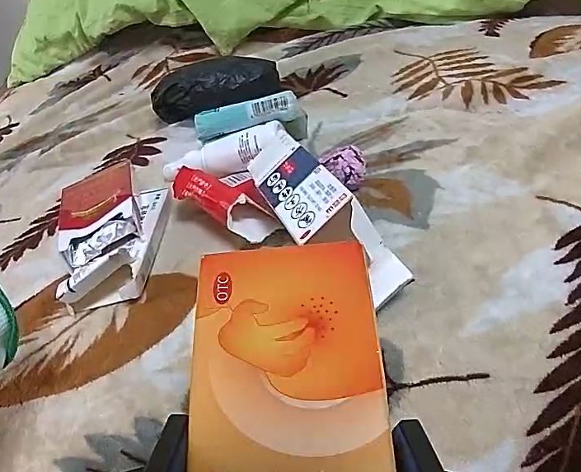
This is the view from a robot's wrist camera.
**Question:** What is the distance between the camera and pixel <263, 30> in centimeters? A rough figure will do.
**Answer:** 64 centimeters

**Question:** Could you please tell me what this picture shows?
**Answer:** An orange box marked OTC is in front of a gripper's dark jaws, with assorted boxes, a tube and other packaging lying on a leaf-patterned blanket behind it.

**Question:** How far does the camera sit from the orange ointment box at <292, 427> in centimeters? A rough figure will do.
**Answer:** 10 centimeters

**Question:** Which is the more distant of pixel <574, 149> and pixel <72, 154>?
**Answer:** Pixel <72, 154>

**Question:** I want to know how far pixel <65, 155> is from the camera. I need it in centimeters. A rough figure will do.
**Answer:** 47 centimeters

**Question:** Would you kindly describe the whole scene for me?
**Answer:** A beige blanket with a brown and grey leaf pattern is spread out, with bright green fabric along the top. Several opened cartons, a white tube, a black bundle and other small items lie in a loose group on it. In the foreground, an orange box showing a picture of a hand sits between two dark gripper jaws.

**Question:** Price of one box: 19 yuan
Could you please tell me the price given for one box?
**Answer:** 19 yuan

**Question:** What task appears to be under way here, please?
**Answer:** Picking up or placing a box

